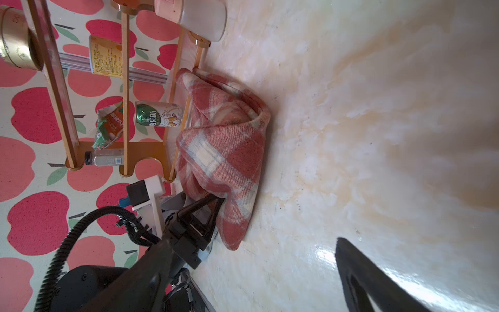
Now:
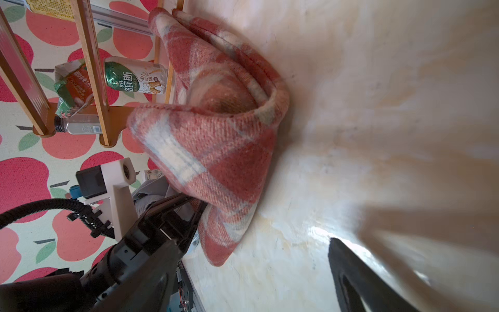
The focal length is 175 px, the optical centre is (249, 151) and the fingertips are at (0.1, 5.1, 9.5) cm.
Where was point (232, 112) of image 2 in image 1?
[237, 123]
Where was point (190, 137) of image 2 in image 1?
[216, 138]
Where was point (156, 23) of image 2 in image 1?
[182, 78]
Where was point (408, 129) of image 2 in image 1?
[328, 112]
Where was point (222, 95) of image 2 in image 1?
[232, 118]
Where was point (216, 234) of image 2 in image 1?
[231, 215]
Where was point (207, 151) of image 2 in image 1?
[225, 146]
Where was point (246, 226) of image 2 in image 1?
[252, 201]
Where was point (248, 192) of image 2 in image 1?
[250, 172]
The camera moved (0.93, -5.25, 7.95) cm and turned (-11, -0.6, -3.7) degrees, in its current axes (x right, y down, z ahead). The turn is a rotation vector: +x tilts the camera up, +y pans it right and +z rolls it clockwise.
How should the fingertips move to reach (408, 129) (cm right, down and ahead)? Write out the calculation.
Same point in image 1: (328, 112)
Lens distortion: small
Corrected for the turn = (328, 112) rotated by (11, 0.6, 3.7) degrees = (339, 80)
Disparity in x = 339 - 408 = -69 px
Pixels from centre = 339 - 249 = 90 px
Depth = (focal length * move right - pixels from centre * move ahead) / disparity = (175 * 0.93 - 90 * 7.95) / (-69) = (162.75 - 715.5) / (-69) = -552.75 / (-69) = 8.0 cm
Right of the camera = (x - centre x) * depth / focal length = (408 - 249) * 8.0 / 175 = 7.3 cm
Down from the camera = (y - centre y) * depth / focal length = (129 - 151) * 8.0 / 175 = -1.0 cm
Offset = (right, down, depth) - fingertips = (7.3, -1.0, 8.0) - (0.1, 5.1, 9.5) = (7.2, -6.1, -1.5) cm
Would the fingertips close on that exact spot? no
